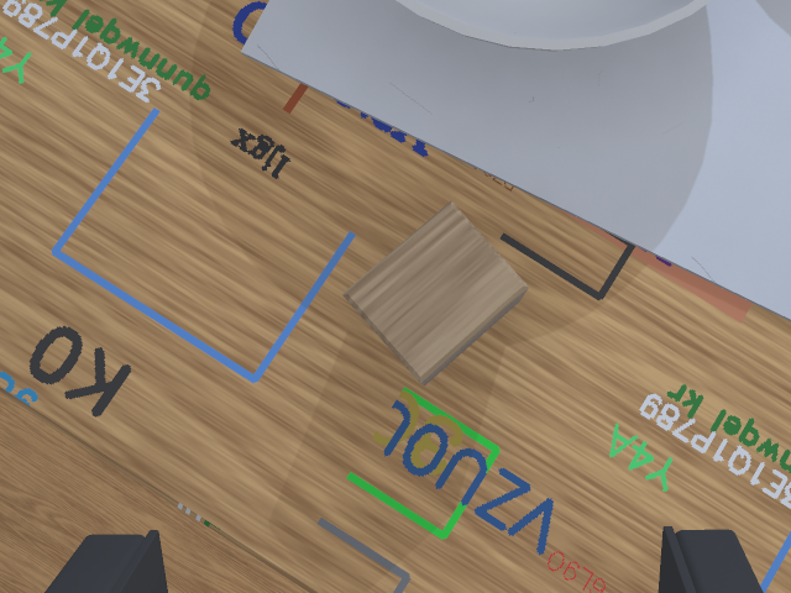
To aim the arm at the surface at (512, 201), jog it 0.02 m to the right and 0.01 m up.
For the fingers to line up with the surface at (114, 250), the hand should shift 0.11 m to the left.
Projected onto the approach axis, the distance from the fingertips to the block comes to 0.13 m.
For the fingertips to be even with the surface at (512, 201), the arm must advance 0.18 m.
